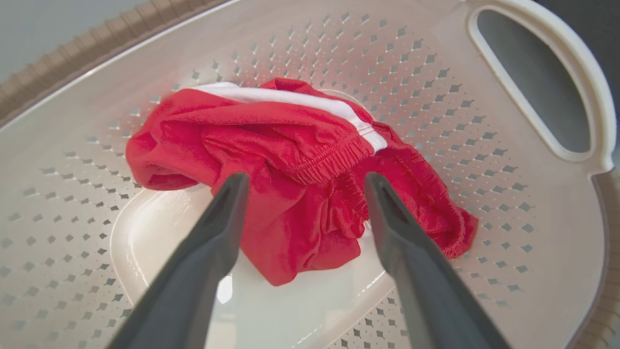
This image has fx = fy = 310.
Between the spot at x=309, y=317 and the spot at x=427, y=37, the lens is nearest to the spot at x=427, y=37.
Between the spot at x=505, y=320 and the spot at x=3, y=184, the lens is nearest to the spot at x=3, y=184.
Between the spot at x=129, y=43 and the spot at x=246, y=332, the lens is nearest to the spot at x=129, y=43.
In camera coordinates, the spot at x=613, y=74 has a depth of 0.26 m.
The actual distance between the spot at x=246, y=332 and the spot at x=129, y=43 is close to 0.21 m.
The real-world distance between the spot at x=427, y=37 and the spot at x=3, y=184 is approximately 0.23 m.
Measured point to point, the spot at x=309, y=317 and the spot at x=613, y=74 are 0.35 m apart.
